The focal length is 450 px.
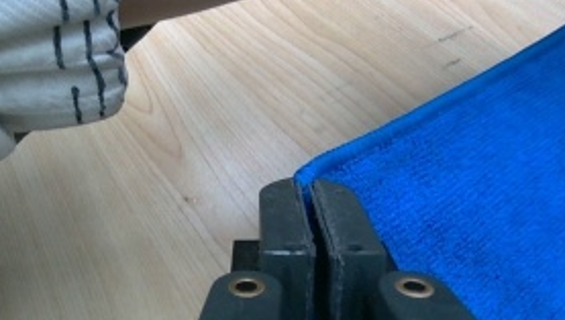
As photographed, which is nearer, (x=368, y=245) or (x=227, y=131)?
(x=368, y=245)

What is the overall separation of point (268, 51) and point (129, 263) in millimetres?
162

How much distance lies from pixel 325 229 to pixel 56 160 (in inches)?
7.81

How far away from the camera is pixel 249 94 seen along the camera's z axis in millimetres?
265

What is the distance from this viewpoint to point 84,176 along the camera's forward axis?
226 millimetres

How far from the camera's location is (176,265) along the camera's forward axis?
19.4cm

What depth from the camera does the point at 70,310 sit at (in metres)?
0.180

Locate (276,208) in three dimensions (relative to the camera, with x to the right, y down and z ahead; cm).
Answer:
(-0.1, 1.0, 9.0)

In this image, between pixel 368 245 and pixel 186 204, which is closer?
pixel 368 245

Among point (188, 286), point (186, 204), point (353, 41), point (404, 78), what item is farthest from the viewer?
point (353, 41)

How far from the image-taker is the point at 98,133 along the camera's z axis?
0.246 metres

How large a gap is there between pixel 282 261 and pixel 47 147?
8.29 inches

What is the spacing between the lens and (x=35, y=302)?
18.3cm

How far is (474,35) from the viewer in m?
0.298

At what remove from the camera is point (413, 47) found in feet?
0.954

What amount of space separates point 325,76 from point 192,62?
85mm

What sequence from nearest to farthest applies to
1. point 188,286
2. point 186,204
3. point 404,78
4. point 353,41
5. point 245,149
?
point 188,286
point 186,204
point 245,149
point 404,78
point 353,41

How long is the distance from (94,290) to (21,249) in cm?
4.5

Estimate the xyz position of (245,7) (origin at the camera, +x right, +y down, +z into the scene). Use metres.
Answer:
(-0.027, -0.109, 0.324)

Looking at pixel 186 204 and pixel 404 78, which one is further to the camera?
pixel 404 78

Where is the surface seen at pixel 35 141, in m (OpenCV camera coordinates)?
(-0.138, -0.010, 0.242)

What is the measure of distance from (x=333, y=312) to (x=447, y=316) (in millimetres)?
21

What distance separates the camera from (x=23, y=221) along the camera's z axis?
209 mm
